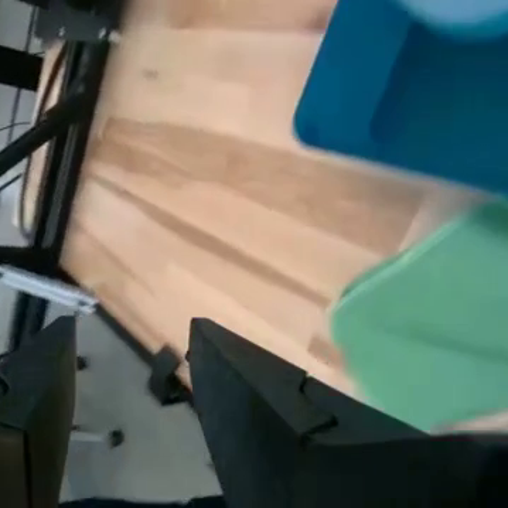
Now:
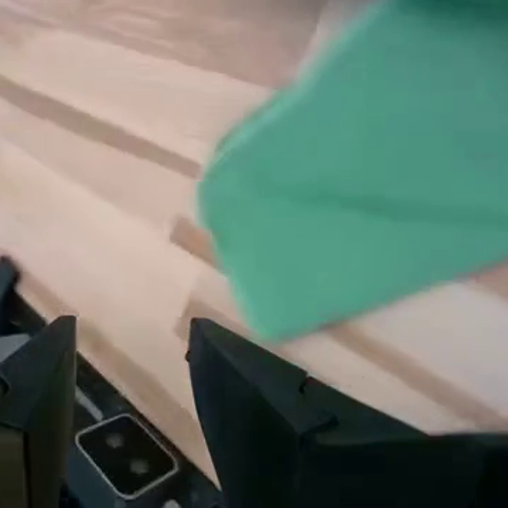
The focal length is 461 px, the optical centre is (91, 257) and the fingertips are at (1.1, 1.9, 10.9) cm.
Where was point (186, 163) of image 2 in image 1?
[318, 297]
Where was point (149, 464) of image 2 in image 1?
out of view
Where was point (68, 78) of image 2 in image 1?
[218, 220]
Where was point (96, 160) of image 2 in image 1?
[244, 283]
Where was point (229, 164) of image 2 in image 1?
[354, 304]
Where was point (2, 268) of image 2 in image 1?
[165, 354]
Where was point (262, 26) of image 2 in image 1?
[373, 210]
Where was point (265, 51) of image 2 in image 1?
[375, 228]
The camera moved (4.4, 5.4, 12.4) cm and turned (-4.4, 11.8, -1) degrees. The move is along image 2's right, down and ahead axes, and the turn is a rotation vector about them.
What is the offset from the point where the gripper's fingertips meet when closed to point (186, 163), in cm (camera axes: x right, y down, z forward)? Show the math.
Match in image 1: (318, 297)
Lens distortion: small
Without the rotation = (318, 297) rotated by (4.4, -11.8, 1) degrees = (209, 263)
Disparity in y = 263 - 163 = 100 px
Pixels from centre = 263 - 257 = 6 px
Depth = (focal length * move down - pixels from centre * move ahead) / disparity = (461 * 5.4 - 6 * 12.4) / 100 = (2489.4 - 74.4) / 100 = 2415 / 100 = 24.1 cm
Right of the camera = (x - centre x) * depth / focal length = (186 - 91) * 24.1 / 461 = 5.0 cm
Down from the camera = (y - centre y) * depth / focal length = (163 - 257) * 24.1 / 461 = -4.9 cm
From the fingertips = (right, down, depth) - fingertips = (5.0, -4.9, 24.1) - (1.1, 1.9, 10.9) = (3.9, -6.8, 13.2) cm
Between the fingers? no
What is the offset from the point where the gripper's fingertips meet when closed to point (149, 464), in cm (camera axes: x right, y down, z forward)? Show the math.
Match in image 1: out of view, so can't triangulate
Depth ≈ 23.2 cm
Right of the camera = (x - centre x) * depth / focal length = (149 - 91) * 23.2 / 461 = 2.9 cm
Down from the camera = (y - centre y) * depth / focal length = (464 - 257) * 23.2 / 461 = 10.4 cm
From the fingertips = (right, down, depth) - fingertips = (2.9, 10.4, 23.2) - (1.1, 1.9, 10.9) = (1.8, 8.5, 12.3) cm
Between the fingers? no
